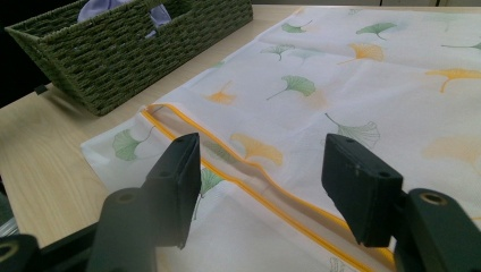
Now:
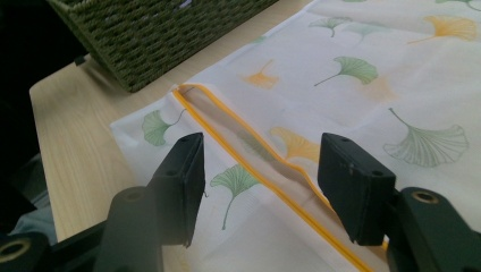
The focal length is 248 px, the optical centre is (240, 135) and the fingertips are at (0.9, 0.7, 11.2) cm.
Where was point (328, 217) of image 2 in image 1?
[286, 203]
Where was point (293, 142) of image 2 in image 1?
[251, 145]
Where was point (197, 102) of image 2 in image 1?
[165, 120]
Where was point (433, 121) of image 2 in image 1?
[356, 120]
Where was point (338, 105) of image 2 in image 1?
[286, 114]
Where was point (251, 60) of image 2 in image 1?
[212, 82]
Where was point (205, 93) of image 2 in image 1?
[173, 110]
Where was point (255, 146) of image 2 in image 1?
[219, 152]
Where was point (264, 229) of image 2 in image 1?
[230, 215]
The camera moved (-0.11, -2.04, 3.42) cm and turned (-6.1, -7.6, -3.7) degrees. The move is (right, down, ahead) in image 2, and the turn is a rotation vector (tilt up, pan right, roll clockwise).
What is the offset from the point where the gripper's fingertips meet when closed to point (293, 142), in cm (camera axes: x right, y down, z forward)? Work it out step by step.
Match in image 1: (251, 145)
Lens distortion: small
Without the rotation = (251, 145) rotated by (6.1, 7.6, 3.7) degrees = (285, 120)
Disparity in y = 120 − 142 = -22 px
Pixels from centre = 120 − 135 = -15 px
Depth = (focal length × move down − pixels from centre × move ahead) ÷ disparity = (248 × (-2.04) − (-15) × 3.42) ÷ (-22) = (-505.92 − (-51.3)) ÷ (-22) = -454.62 ÷ (-22) = 20.7 cm
Right of the camera = (x − centre x) × depth ÷ focal length = (293 − 240) × 20.7 ÷ 248 = 4.4 cm
Down from the camera = (y − centre y) × depth ÷ focal length = (142 − 135) × 20.7 ÷ 248 = 0.6 cm
Offset = (right, down, depth) − fingertips = (4.4, 0.6, 20.7) − (0.9, 0.7, 11.2) = (3.5, -0.1, 9.5) cm
Would closing now pinch that exact spot? no
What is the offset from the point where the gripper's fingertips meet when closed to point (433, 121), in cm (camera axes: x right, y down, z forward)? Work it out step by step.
Match in image 1: (356, 120)
Lens distortion: small
Without the rotation = (356, 120) rotated by (6.1, 7.6, 3.7) degrees = (402, 100)
Disparity in x = 402 − 433 = -31 px
Pixels from centre = 402 − 240 = 162 px
Depth = (focal length × move right − pixels from centre × move ahead) ÷ disparity = (248 × (-0.11) − 162 × 3.42) ÷ (-31) = (-27.28 − 554.04) ÷ (-31) = -581.32 ÷ (-31) = 18.8 cm
Right of the camera ≈ 14.9 cm
Down from the camera ≈ -1.1 cm
Offset = (right, down, depth) − fingertips = (14.9, -1.1, 18.8) − (0.9, 0.7, 11.2) = (14.0, -1.8, 7.6) cm
Would closing now pinch that exact spot? no
